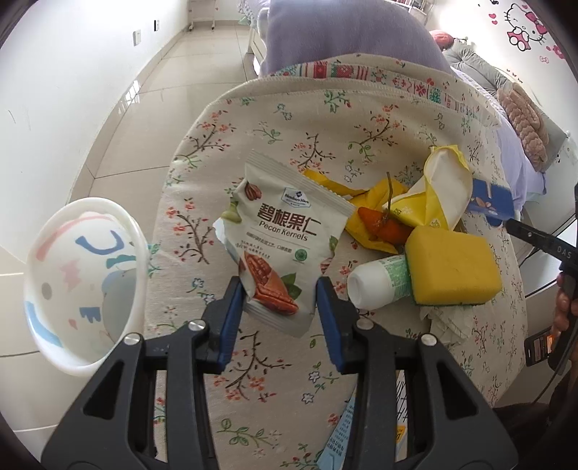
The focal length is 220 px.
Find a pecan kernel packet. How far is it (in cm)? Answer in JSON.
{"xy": [285, 242], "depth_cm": 11.8}
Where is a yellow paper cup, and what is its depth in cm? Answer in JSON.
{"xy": [441, 192], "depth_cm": 15.6}
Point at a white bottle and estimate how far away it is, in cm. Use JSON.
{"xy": [379, 282], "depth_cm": 15.2}
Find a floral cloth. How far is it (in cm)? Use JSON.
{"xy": [275, 119], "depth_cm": 23.7}
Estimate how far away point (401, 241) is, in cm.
18.6
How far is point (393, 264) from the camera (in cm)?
16.2
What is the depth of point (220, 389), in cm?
12.2
